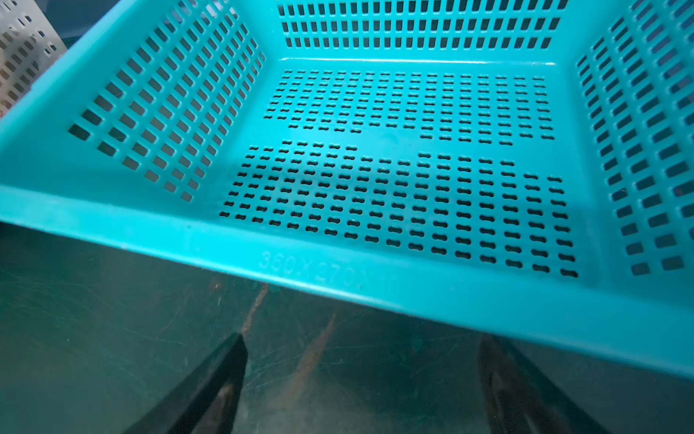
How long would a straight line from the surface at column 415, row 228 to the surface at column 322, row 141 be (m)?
0.105 m
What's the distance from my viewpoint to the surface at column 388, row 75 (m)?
0.238 m
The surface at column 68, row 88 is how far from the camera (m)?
0.132 m
